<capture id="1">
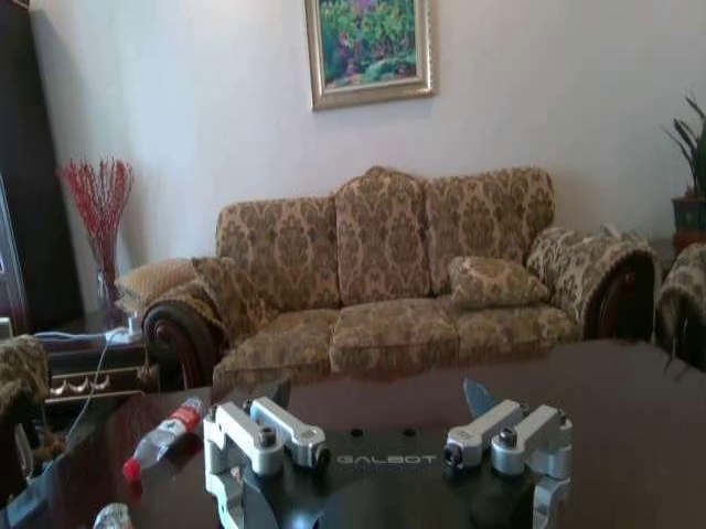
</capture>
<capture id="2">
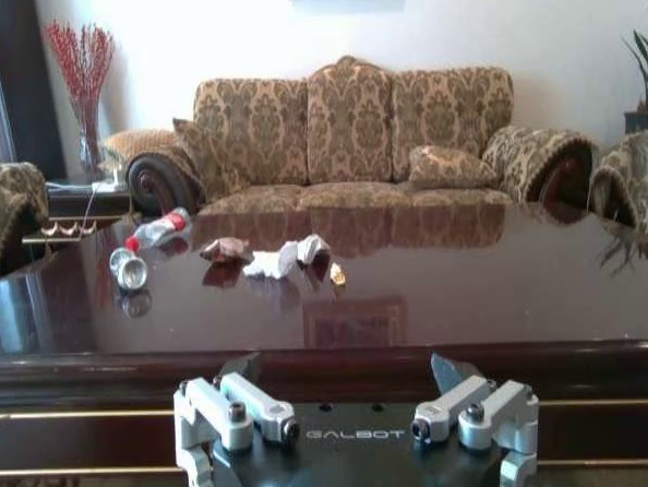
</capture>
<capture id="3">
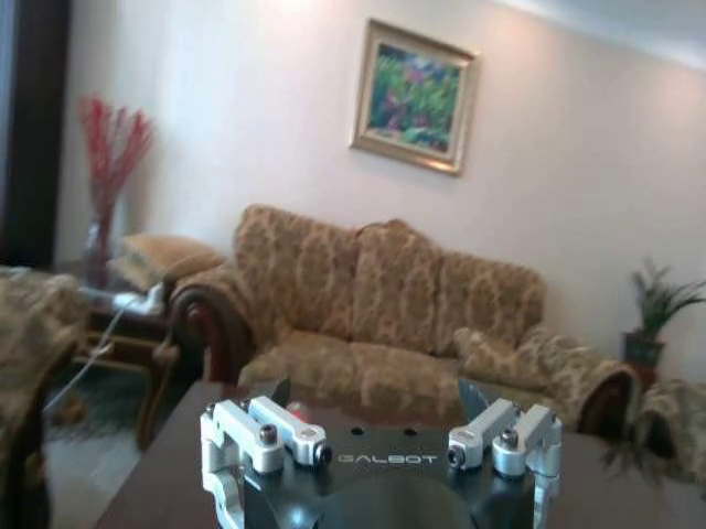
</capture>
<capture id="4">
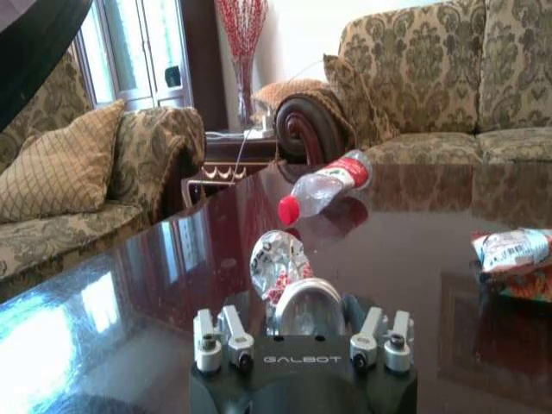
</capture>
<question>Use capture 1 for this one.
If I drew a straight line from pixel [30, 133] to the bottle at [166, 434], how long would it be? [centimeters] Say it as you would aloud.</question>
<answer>Two hundred thirty-three centimetres</answer>
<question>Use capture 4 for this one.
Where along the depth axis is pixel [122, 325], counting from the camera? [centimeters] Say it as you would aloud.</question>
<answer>Twenty-seven centimetres</answer>
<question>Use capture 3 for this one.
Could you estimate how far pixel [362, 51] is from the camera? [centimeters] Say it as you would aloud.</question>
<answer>Two hundred forty centimetres</answer>
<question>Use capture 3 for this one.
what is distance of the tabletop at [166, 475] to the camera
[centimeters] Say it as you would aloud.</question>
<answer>Seventy-one centimetres</answer>
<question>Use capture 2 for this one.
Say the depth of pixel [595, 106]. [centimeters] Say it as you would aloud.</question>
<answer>Two hundred forty-two centimetres</answer>
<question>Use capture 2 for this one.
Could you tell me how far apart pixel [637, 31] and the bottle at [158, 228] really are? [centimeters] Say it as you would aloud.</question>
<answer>Three hundred four centimetres</answer>
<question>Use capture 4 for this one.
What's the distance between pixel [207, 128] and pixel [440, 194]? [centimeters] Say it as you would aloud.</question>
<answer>Two hundred thirteen centimetres</answer>
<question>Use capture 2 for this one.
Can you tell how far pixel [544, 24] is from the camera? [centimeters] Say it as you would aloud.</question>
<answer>Two hundred thirty-five centimetres</answer>
